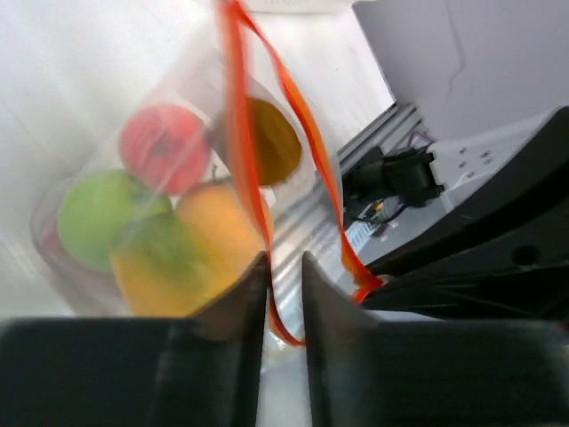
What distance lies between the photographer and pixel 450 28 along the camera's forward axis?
0.652m

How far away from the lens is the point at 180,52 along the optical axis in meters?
0.423

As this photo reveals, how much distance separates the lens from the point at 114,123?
36.0 centimetres

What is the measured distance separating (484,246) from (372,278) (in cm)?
5.4

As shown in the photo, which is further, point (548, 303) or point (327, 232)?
point (327, 232)

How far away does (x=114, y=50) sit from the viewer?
371mm

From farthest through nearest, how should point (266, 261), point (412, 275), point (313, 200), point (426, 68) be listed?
point (426, 68)
point (313, 200)
point (412, 275)
point (266, 261)

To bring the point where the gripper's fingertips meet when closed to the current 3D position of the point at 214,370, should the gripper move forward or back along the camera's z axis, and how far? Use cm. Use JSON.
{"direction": "back", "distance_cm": 10.1}

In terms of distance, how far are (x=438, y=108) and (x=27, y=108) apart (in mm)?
733

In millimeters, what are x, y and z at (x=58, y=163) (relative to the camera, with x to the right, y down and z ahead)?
(-213, -45, 322)

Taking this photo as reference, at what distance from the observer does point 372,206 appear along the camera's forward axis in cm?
60.9

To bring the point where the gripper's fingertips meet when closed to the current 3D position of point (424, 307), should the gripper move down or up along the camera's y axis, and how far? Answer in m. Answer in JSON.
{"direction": "down", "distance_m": 0.029}

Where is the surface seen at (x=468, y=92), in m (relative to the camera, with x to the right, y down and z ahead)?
(0.372, -0.241, 0.699)

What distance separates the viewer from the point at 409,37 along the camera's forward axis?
0.705 meters

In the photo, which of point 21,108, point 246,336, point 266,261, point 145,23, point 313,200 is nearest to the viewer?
point 246,336

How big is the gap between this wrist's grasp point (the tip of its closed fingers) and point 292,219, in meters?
0.349

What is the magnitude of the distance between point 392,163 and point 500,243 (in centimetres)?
38.3

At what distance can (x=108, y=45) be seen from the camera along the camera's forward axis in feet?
1.206

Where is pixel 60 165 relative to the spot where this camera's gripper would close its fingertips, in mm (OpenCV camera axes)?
(-210, -60, 173)

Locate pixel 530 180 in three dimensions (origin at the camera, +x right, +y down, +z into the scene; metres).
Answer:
(0.101, -0.013, 0.140)

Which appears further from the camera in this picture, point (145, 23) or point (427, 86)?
point (427, 86)

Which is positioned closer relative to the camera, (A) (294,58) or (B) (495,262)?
(B) (495,262)

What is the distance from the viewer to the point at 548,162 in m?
0.137

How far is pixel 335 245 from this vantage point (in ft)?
1.787

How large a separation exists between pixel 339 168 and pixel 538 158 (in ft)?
1.454

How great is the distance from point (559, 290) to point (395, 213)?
1.729 ft

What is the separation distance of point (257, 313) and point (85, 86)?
0.360 meters
